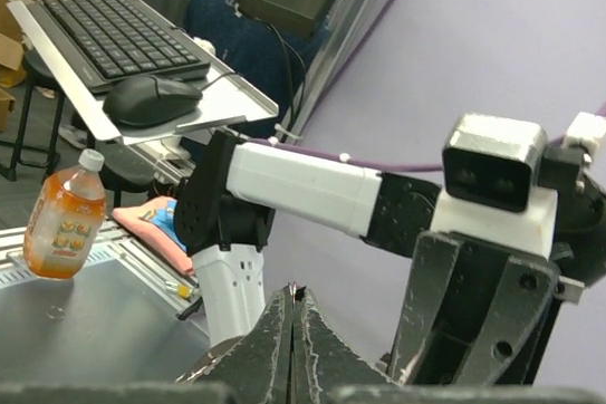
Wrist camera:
the grey metal plate at <89, 330> depth from viewpoint = 675 mm
range the grey metal plate at <89, 330> to the bottle at <66, 220> = 158 mm
the bottle at <66, 220> width, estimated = 92 mm
the bottle at <66, 220> estimated length = 200 mm
